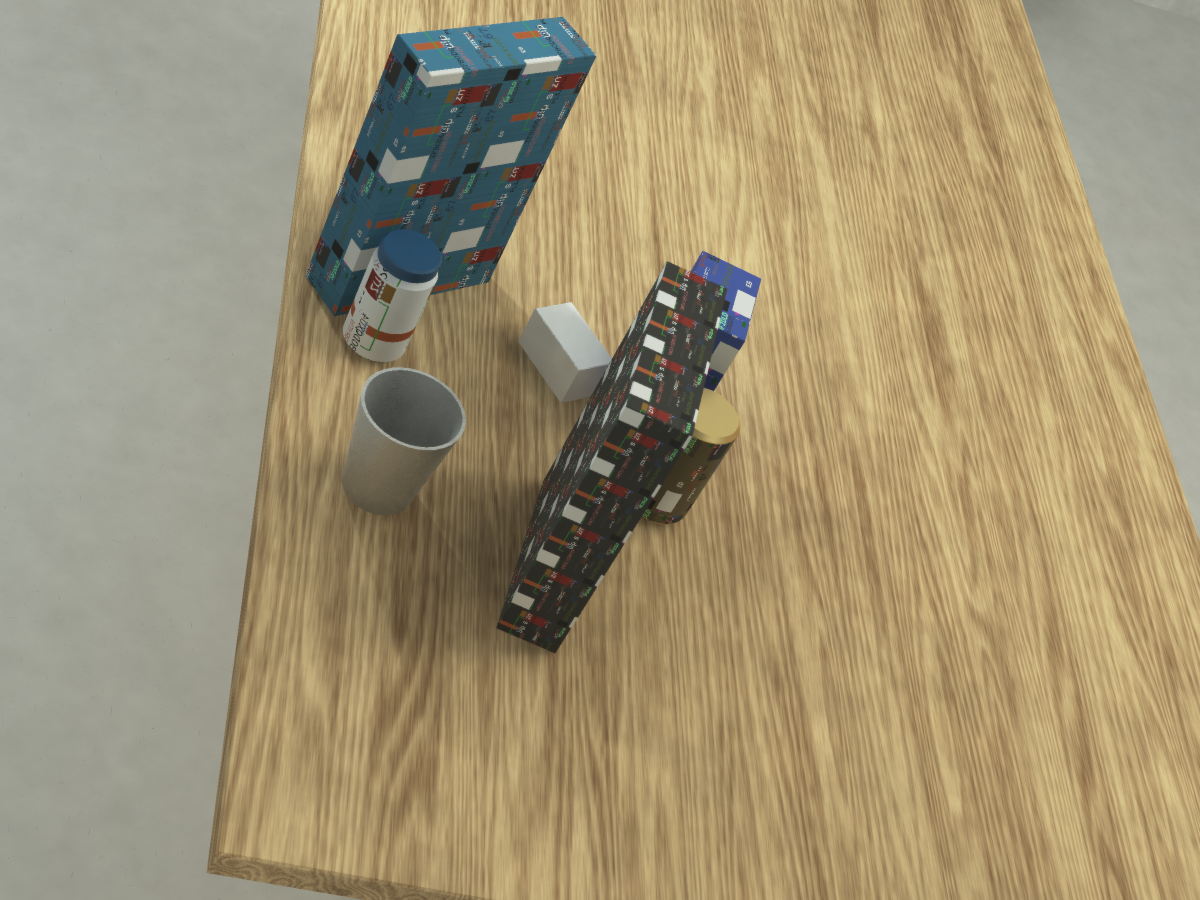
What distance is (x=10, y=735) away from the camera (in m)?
2.07

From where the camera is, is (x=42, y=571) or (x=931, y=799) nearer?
(x=931, y=799)

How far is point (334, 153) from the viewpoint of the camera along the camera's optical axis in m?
1.85

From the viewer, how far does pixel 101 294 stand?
2570mm

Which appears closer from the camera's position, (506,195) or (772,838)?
(772,838)

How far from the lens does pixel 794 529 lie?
1.75 metres

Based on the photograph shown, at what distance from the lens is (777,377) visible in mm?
1887

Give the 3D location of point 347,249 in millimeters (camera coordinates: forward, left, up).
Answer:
(1653, 226, 179)

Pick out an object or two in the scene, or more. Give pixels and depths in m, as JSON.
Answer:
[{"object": "jar", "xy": [392, 295], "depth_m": 1.613}]

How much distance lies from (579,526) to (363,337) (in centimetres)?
33.8

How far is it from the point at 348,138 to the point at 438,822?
0.78 m

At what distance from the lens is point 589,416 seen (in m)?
1.53

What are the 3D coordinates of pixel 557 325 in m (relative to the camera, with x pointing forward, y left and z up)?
(1.734, 0.040, 0.117)

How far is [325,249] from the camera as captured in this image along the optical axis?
5.510ft

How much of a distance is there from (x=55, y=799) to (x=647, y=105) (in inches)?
40.34

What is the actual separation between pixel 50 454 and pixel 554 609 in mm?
1091

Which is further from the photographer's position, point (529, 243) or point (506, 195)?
point (529, 243)

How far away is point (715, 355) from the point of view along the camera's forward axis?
1660 millimetres
